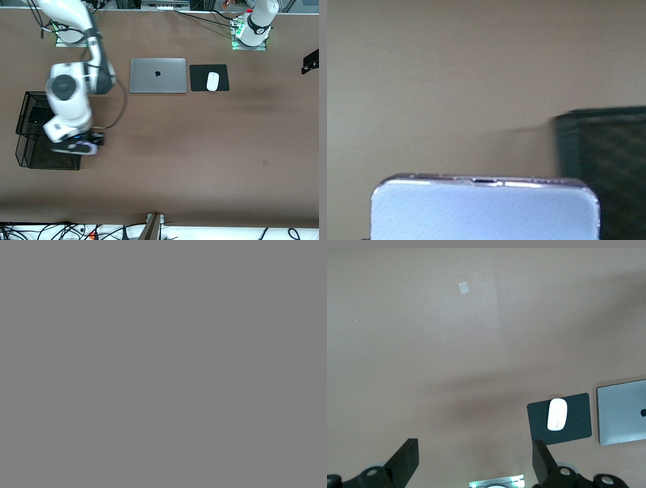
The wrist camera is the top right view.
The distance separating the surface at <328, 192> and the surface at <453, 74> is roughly 15 cm.
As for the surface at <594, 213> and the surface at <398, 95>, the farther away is the surface at <398, 95>.
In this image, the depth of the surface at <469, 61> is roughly 39 cm.
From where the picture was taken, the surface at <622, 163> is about 39 cm away.
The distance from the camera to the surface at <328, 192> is 38 cm.
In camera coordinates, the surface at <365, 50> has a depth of 39 cm.
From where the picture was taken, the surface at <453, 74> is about 39 cm away.
